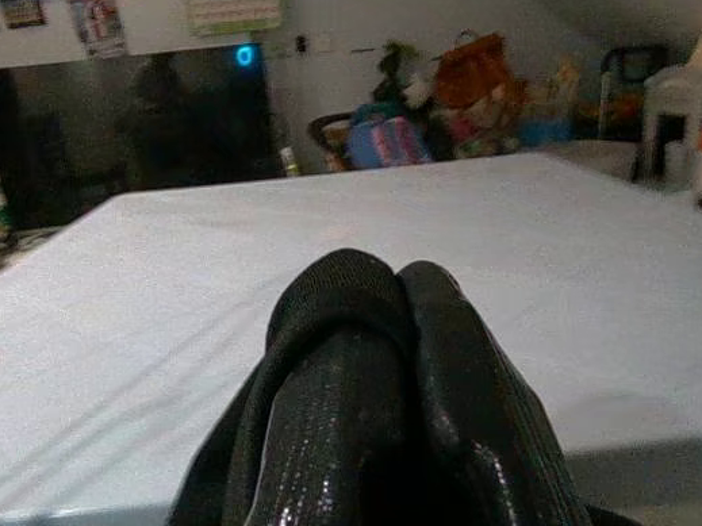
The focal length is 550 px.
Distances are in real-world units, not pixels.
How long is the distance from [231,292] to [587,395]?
0.910 ft

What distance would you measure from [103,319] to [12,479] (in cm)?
17.8

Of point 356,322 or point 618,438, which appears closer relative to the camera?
point 356,322

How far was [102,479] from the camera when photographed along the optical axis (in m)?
0.254

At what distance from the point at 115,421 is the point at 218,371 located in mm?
63

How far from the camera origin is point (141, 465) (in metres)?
0.260

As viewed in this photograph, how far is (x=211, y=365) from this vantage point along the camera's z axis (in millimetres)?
340

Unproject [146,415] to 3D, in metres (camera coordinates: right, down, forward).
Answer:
(-0.111, 0.083, 0.297)

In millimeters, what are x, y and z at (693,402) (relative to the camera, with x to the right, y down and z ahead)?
(163, 66, 265)

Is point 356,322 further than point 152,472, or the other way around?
point 152,472

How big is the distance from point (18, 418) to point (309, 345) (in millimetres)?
314

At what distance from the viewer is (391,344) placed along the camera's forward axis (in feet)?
0.217

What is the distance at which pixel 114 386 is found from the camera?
329 mm

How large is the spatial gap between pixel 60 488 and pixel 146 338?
145 mm

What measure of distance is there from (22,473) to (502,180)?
72.9 cm

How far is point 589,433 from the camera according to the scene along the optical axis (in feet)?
0.825

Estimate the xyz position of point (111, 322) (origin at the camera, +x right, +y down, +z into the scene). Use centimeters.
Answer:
(-18.4, 4.6, 41.7)

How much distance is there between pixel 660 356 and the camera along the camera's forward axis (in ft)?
1.003

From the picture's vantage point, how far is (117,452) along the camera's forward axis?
10.64 inches

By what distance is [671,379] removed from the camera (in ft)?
0.931
